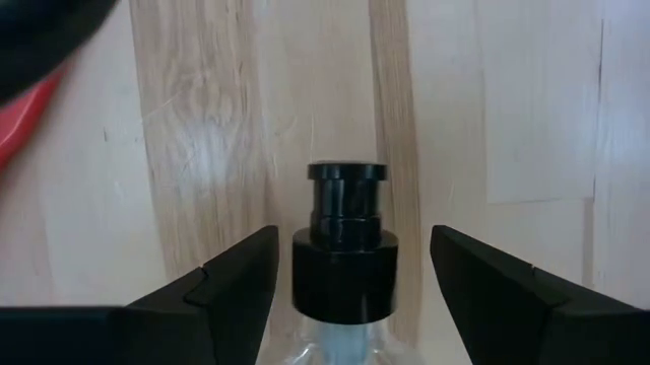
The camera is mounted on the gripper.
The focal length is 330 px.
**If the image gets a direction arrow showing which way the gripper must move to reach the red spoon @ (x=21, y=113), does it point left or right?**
Left

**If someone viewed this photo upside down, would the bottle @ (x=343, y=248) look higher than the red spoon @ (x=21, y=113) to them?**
Yes

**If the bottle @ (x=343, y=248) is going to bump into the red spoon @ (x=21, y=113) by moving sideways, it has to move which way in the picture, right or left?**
Left

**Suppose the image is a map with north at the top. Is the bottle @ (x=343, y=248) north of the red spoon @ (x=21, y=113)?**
No

